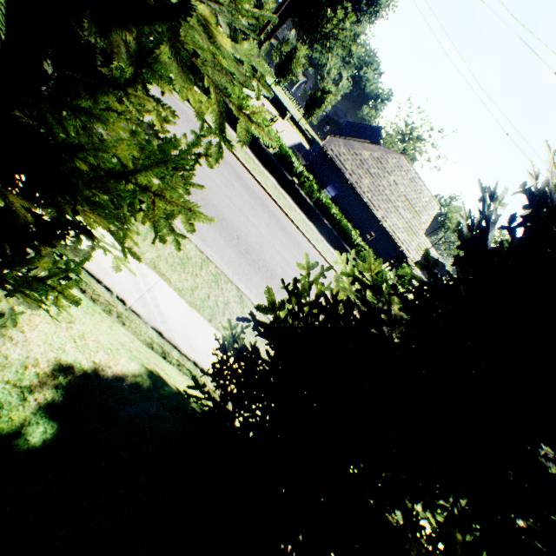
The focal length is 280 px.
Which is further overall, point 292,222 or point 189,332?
point 292,222

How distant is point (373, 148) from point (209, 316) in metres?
29.6

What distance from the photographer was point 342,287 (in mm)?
3721

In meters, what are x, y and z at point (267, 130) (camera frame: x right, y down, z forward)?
(-0.11, -1.45, 2.73)

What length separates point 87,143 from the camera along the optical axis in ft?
5.33

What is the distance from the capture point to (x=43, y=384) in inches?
121

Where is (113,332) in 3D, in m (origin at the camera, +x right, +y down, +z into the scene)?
(-2.61, 0.86, 4.41)

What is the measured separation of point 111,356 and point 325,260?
47.5 feet

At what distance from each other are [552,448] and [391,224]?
21.8m

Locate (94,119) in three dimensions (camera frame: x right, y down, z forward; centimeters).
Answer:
(-108, -93, 163)

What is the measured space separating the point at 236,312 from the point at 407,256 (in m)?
18.9

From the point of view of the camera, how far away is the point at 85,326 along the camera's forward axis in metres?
3.80

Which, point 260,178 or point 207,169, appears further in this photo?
point 260,178

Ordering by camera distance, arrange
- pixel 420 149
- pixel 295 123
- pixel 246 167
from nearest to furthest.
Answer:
pixel 246 167
pixel 295 123
pixel 420 149

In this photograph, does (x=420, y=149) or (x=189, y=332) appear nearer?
(x=189, y=332)

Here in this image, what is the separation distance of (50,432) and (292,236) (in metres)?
13.1

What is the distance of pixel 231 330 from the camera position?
3.46 meters

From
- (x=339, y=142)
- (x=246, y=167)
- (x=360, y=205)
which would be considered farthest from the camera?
(x=339, y=142)

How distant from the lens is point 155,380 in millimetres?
4000

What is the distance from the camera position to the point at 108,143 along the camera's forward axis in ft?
5.43

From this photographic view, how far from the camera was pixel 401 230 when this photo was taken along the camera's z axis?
73.9ft

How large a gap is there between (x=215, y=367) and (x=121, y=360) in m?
1.29

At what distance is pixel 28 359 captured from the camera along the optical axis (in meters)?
3.13
